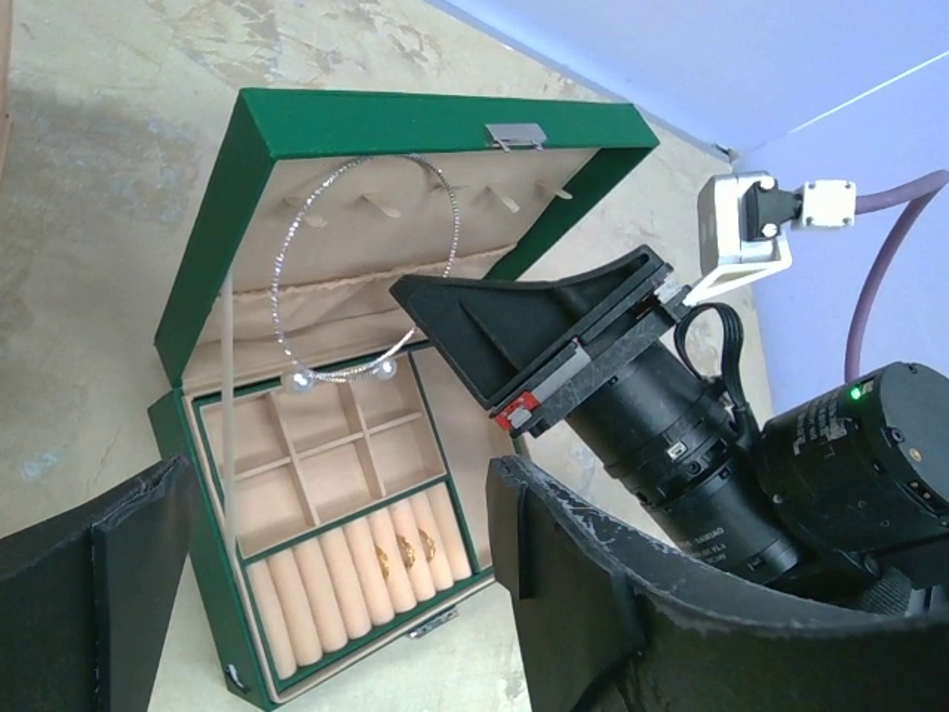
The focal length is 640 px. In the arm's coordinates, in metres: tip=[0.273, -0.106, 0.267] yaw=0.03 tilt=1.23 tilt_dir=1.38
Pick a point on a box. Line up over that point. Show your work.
Box: pixel (205, 252)
Where the gripper would land: (127, 535)
Offset right in the picture ≈ -0.012 m, ignoring height (the point only appears right of the landing spot because of the viewpoint)
Offset up in the picture ≈ 0.101 m
Picture right, in the arm's axes = (cos(yaw), sin(yaw)) = (cos(0.03), sin(0.03)) = (1.000, 0.030)
Picture up, in the arm's axes = (-sin(yaw), cos(yaw)) = (-0.030, 1.000)
Move = offset right × picture right + offset up × picture up = -0.012 × (1.000, 0.030) + 0.101 × (-0.030, 1.000) = (-0.015, 0.101) m
Target = tip + move = (0.273, -0.106) + (-0.015, 0.101) = (0.258, -0.005) m
Distance to move = √((-0.015)² + 0.101²) = 0.102 m
Lined up already (within 0.02 m)? 0.102 ≥ 0.02, so no
